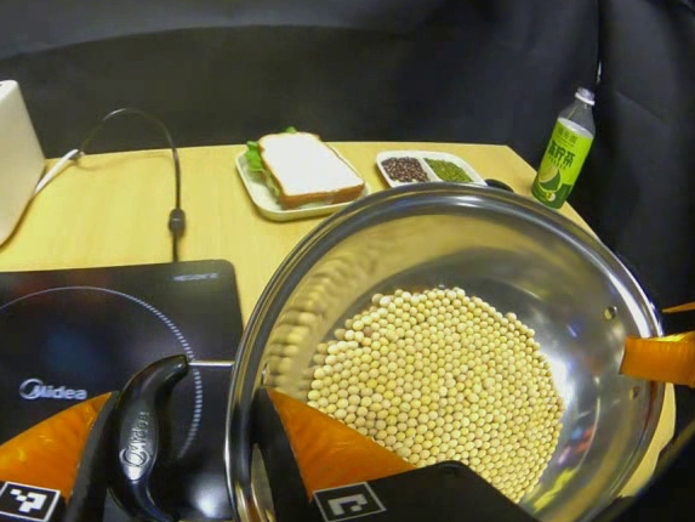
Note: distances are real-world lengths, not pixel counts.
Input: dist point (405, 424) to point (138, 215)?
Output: Looks like 13.7 in.
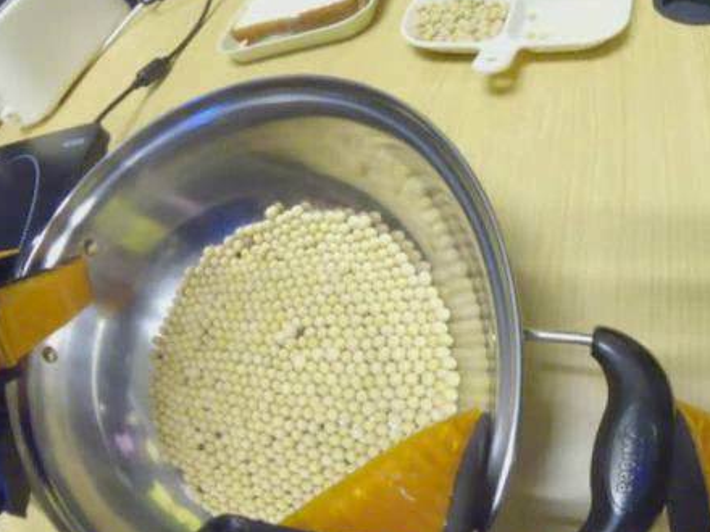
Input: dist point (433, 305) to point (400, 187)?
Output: Looks like 2.3 in.
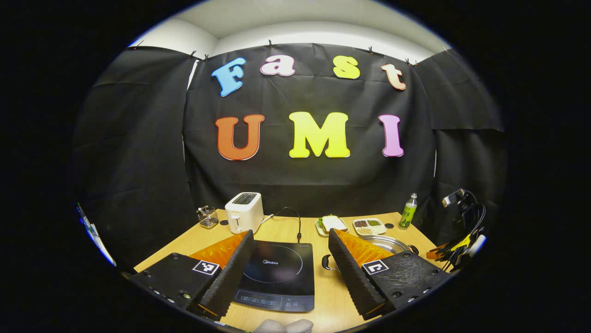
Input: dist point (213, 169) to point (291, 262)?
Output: Looks like 27.5 in.
